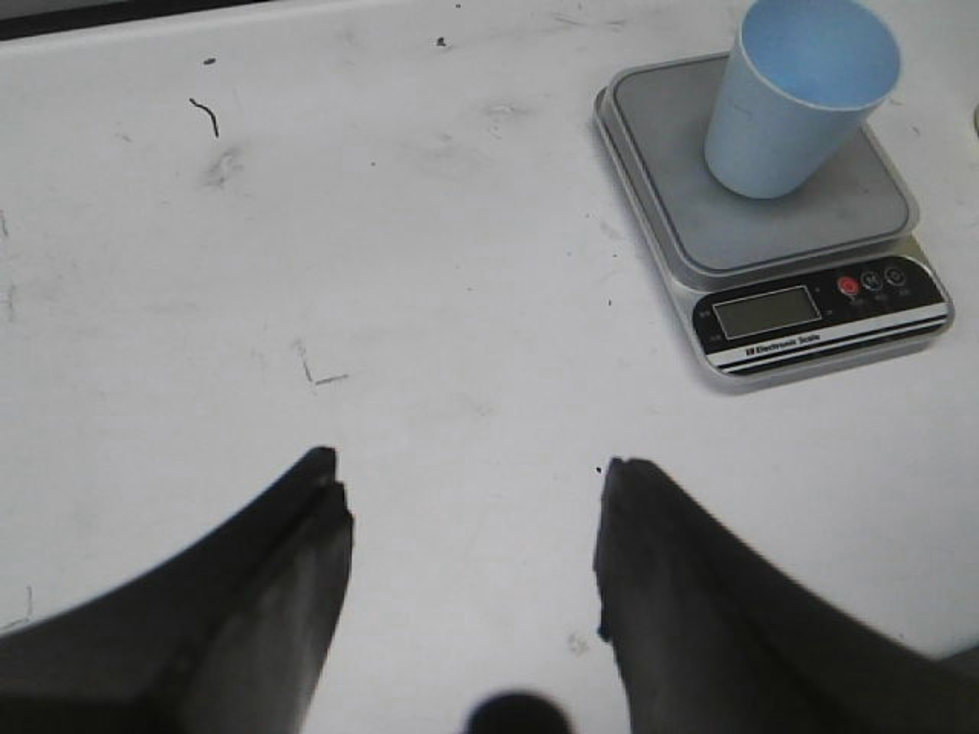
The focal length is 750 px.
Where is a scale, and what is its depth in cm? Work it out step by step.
Pixel: (811, 282)
Edge pixels: (655, 259), (888, 159)
Apparent size = sqrt((888 - 655)**2 + (259 - 159)**2) = 254 px
Real size ~ 14.8 cm
Distance = focal length * real size / apparent size = 750 * 14.8 / 254 = 43.7 cm
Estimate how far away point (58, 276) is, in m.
0.403
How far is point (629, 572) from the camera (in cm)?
10.8
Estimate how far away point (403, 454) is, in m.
0.370
